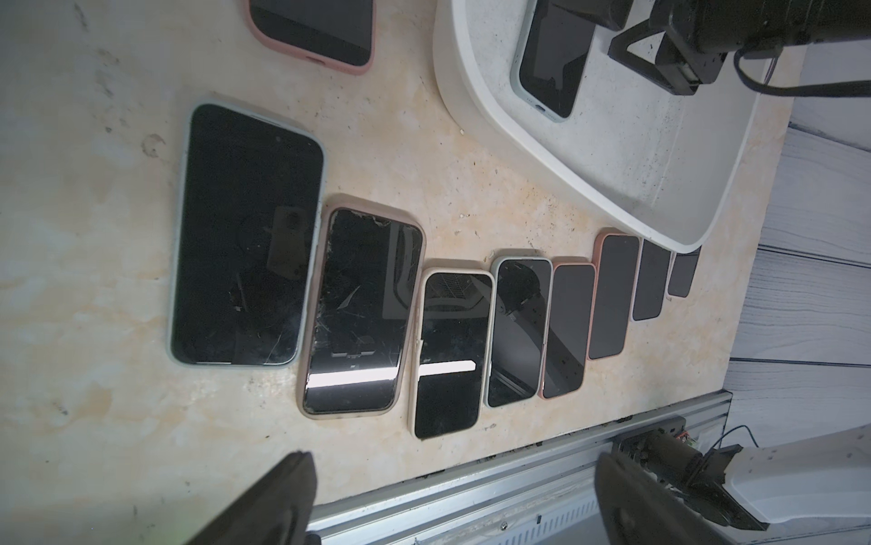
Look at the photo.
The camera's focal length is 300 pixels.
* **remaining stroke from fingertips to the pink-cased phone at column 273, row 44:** 0.17 m
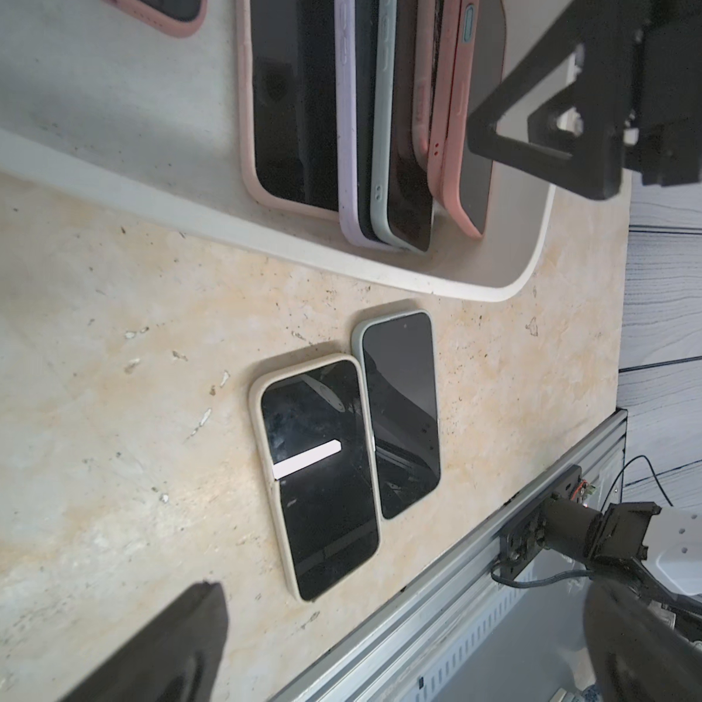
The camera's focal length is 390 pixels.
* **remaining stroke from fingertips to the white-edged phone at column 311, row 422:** 0.14 m
